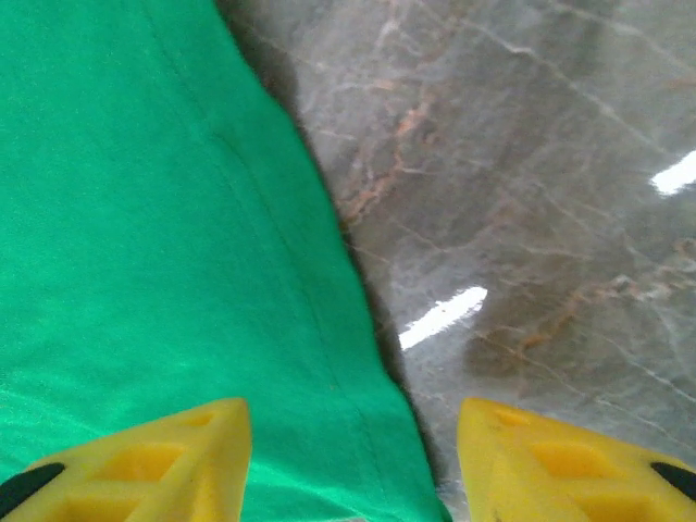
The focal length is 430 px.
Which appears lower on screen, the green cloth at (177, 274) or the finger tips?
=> the finger tips
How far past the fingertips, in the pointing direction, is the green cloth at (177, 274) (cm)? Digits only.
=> 2.5
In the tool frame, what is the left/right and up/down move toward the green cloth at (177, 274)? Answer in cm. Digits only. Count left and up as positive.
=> (+4.4, +2.2)
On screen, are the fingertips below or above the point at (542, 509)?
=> above
